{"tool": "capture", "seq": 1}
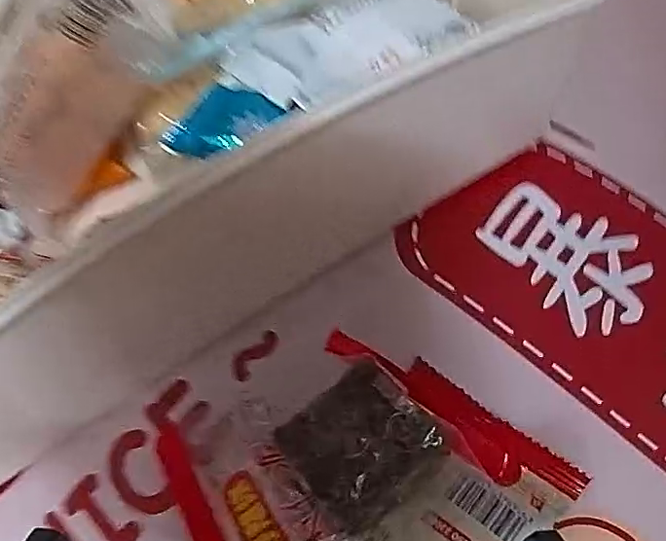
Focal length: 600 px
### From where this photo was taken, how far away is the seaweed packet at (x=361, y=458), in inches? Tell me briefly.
Depth: 6.2 inches.

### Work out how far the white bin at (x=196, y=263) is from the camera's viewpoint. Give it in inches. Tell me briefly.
It's 6.2 inches away.

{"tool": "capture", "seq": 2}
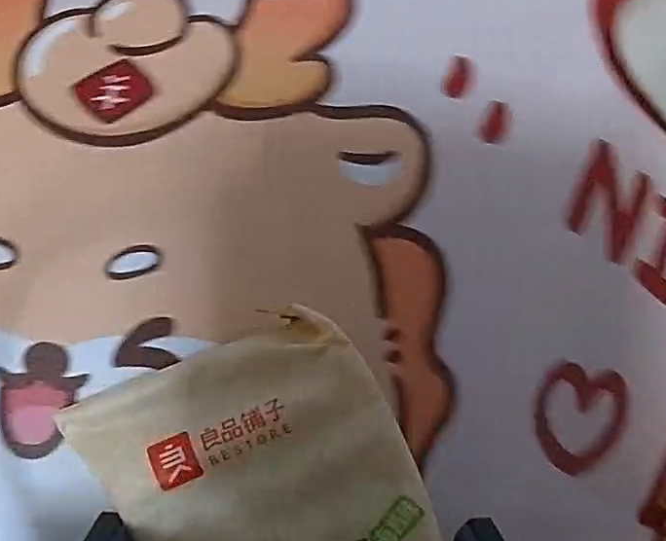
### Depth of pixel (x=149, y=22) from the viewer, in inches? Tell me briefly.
It's 5.1 inches away.

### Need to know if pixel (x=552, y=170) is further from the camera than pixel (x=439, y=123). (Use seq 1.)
yes

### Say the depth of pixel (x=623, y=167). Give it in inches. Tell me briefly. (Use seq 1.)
Estimated at 9.2 inches.

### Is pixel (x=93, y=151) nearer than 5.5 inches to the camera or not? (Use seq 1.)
no

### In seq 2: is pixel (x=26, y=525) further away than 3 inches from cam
yes

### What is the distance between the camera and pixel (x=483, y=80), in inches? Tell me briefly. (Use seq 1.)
It's 6.7 inches away.

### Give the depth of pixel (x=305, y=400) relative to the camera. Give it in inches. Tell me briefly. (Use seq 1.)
Roughly 7.6 inches from the viewpoint.

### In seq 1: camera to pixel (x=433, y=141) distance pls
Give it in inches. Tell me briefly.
Approximately 7.3 inches.

